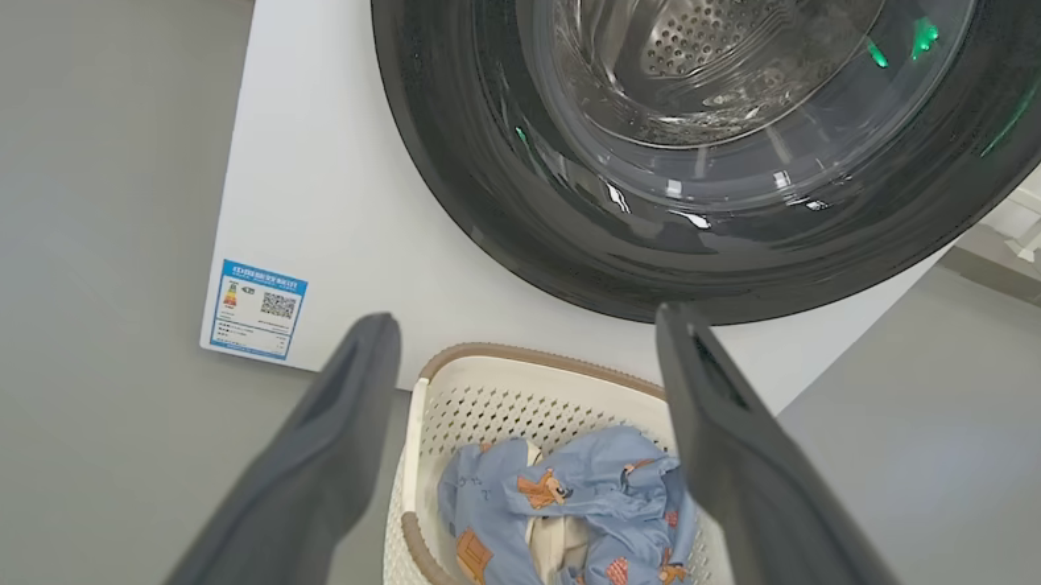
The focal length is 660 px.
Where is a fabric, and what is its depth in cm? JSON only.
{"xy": [604, 481], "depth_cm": 55.2}
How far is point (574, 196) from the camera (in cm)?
46.6
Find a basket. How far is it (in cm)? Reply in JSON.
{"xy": [499, 392], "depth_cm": 58.2}
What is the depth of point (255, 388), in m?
0.580
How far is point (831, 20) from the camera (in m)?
0.469
